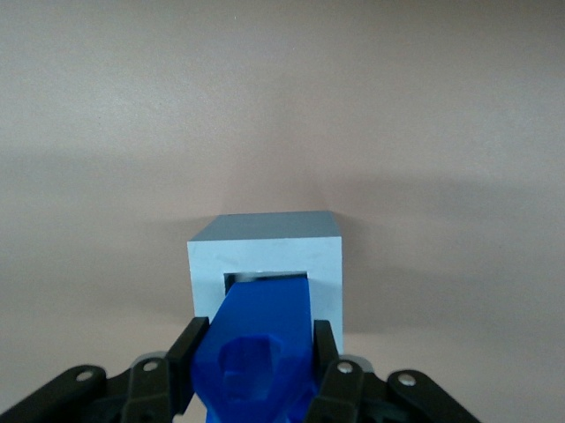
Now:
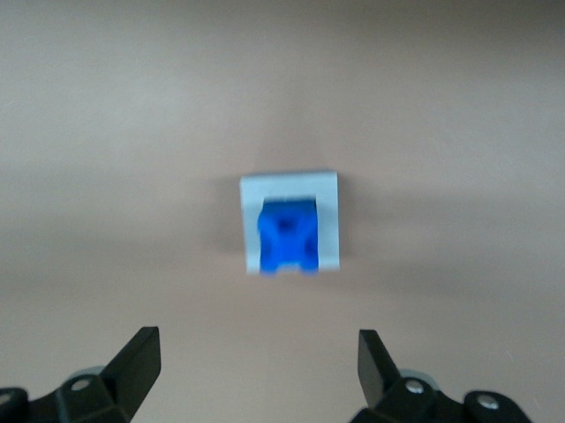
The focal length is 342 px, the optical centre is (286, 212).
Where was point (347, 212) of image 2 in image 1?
[354, 271]
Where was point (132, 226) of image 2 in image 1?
[52, 283]
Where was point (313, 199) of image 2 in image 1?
[304, 273]
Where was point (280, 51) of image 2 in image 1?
[259, 37]
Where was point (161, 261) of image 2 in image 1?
[93, 330]
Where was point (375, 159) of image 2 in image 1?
[397, 197]
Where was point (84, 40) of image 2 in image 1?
out of view
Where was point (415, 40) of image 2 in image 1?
[462, 24]
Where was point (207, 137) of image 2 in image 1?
[154, 163]
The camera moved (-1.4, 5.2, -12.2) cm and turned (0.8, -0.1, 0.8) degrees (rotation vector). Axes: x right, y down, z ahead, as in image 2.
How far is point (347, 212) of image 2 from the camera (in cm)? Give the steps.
Match in image 1: (354, 271)
Lens distortion: small
Without the rotation = (354, 271) rotated by (-0.8, 0.1, -0.8) degrees = (356, 275)
Parallax in y = 275 - 212 = 63 px
Pixels from centre = 275 - 212 = 63 px
Depth = (focal length × move down - pixels from centre × move ahead) / parallax = (342 × 5.2 - 63 × (-12.2)) / 63 = (1778.4 - (-768.6)) / 63 = 2547 / 63 = 40.4 cm
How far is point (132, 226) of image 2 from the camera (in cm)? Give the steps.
Match in image 1: (52, 283)
Lens distortion: small
Without the rotation = (52, 283) rotated by (-0.8, 0.1, -0.8) degrees = (53, 291)
Parallax in x = 53 - 132 = -79 px
Pixels from centre = 53 - 286 = -233 px
Depth = (focal length × move right - pixels from centre × move ahead) / parallax = (342 × (-1.4) - (-233) × (-12.2)) / (-79) = (-478.8 - 2842.6) / (-79) = -3321.4 / (-79) = 42.0 cm
